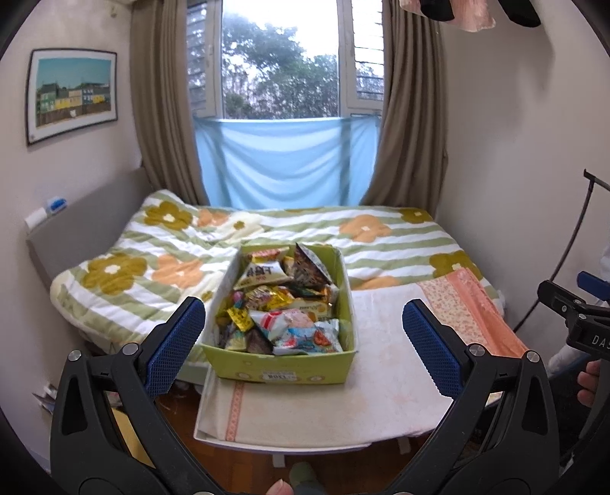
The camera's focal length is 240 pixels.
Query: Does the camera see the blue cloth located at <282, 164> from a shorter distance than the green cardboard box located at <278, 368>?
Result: Nope.
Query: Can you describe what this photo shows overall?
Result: A green box full of packaged items sits on a cloth-covered surface between two black gripper fingers with blue pads. Behind it is a bed with a striped, flowered cover, below a window with brown curtains and a light blue cloth across its lower part. A framed picture of colourful buildings hangs on the left wall.
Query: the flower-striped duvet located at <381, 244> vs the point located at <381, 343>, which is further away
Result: The flower-striped duvet.
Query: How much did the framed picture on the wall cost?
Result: The photo doesn't show what the picture cost, so I can't tell.
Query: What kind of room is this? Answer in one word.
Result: Bedroom
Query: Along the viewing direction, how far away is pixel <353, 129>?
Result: Approx. 1.435 meters.
